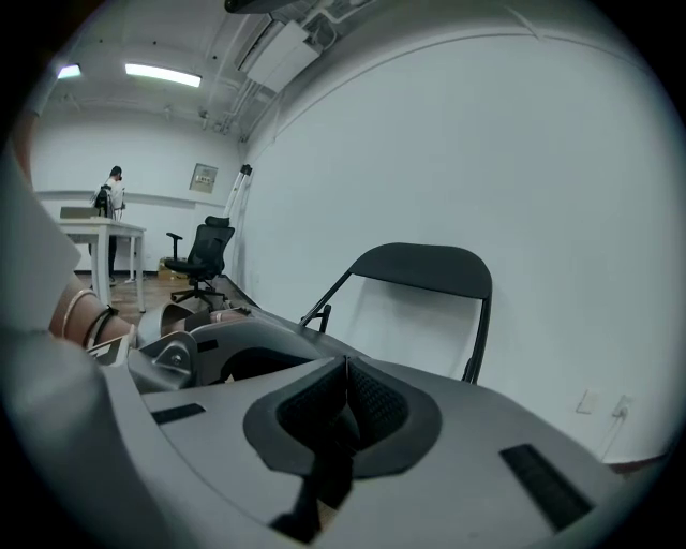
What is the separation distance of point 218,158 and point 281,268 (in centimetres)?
348.4

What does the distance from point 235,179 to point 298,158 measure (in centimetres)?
281.0

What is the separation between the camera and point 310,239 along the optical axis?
1056 millimetres

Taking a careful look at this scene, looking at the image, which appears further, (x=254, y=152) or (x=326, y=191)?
(x=254, y=152)

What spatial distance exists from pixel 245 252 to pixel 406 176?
2.188 meters

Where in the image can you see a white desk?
(108, 232)

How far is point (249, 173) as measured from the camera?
80.61 inches

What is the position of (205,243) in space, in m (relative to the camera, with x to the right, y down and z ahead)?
(-1.848, -0.415, 1.688)

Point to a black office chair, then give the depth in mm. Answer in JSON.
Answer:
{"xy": [204, 257], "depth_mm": 1634}

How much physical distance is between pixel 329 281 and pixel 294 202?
77.9 cm

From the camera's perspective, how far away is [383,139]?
0.701 m

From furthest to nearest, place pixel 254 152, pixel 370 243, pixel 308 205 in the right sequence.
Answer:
pixel 254 152 → pixel 308 205 → pixel 370 243

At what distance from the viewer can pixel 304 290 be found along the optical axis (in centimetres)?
108.1

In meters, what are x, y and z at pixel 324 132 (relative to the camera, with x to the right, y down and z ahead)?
(-0.178, -1.124, 1.014)

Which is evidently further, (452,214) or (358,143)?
(358,143)

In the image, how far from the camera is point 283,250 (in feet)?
4.245

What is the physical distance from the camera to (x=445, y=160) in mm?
518

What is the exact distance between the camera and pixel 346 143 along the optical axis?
0.866m

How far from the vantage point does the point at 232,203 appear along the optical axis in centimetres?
203.7
